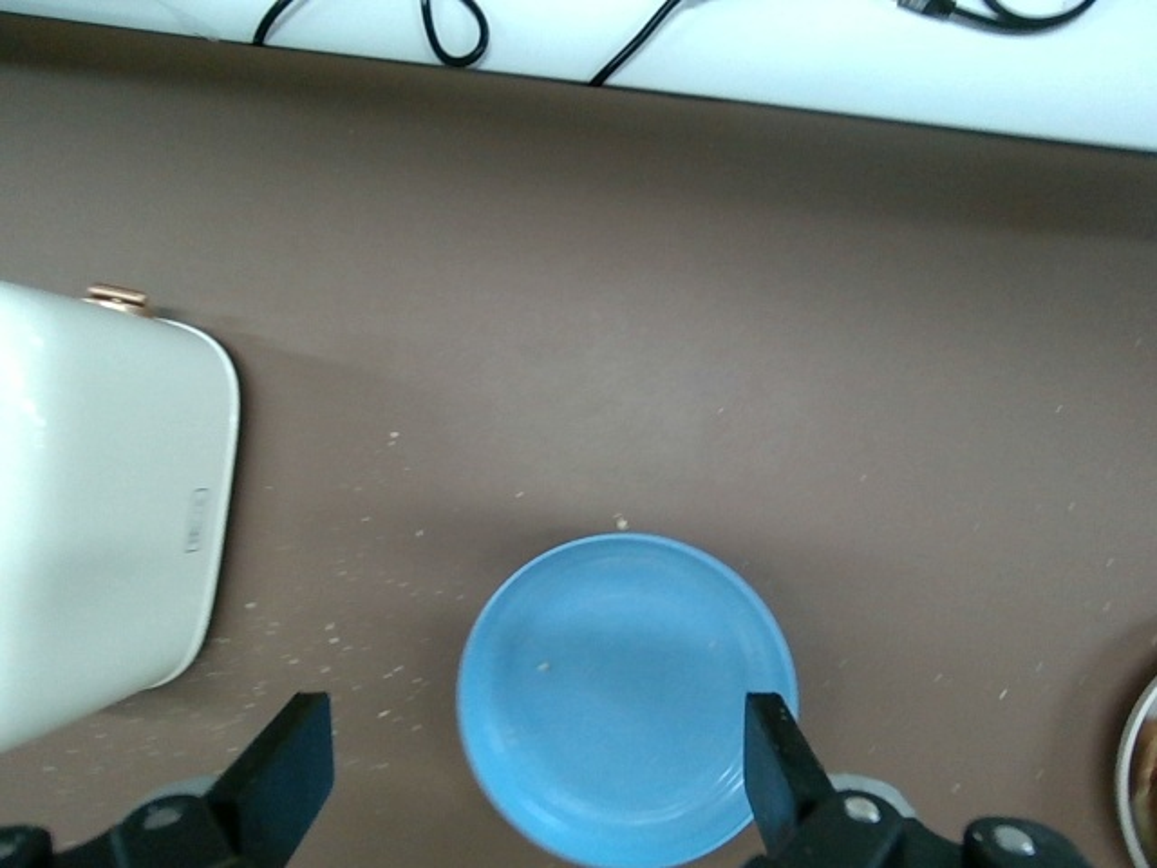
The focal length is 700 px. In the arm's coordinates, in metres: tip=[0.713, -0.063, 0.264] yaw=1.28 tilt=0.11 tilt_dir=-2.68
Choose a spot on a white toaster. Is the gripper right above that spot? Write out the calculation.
White toaster: pixel (102, 525)
Where the gripper would land: (599, 542)
Offset right in the image ≈ -0.236 m
Offset up in the image ≈ 0.023 m
Image right, in the arm's axes = (cos(yaw), sin(yaw)) = (cos(1.28), sin(1.28)) = (0.287, 0.958)
Image up, in the arm's axes = (-sin(yaw), cos(yaw)) = (-0.958, 0.287)
Move = offset right * image right + offset up * image up = -0.236 * (0.287, 0.958) + 0.023 * (-0.958, 0.287) = (-0.090, -0.219) m
Goal = tip + move = (0.713, -0.063) + (-0.090, -0.219) = (0.623, -0.282) m
Length of the move = sqrt((-0.090)^2 + (-0.219)^2) = 0.237 m
Lined up (within 0.02 m)? 0.237 >= 0.02, so no
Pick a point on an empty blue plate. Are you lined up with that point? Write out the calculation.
Empty blue plate: pixel (624, 697)
Where the gripper would land: (599, 542)
Offset right in the image ≈ 0.012 m
Offset up in the image ≈ -0.098 m
Image right, in the arm's axes = (cos(yaw), sin(yaw)) = (cos(1.28), sin(1.28)) = (0.287, 0.958)
Image up, in the arm's axes = (-sin(yaw), cos(yaw)) = (-0.958, 0.287)
Move = offset right * image right + offset up * image up = 0.012 * (0.287, 0.958) + (-0.098) * (-0.958, 0.287) = (0.097, -0.017) m
Goal = tip + move = (0.713, -0.063) + (0.097, -0.017) = (0.810, -0.080) m
Length of the move = sqrt(0.097^2 + (-0.017)^2) = 0.098 m
Lined up (within 0.02 m)? 0.098 >= 0.02, so no
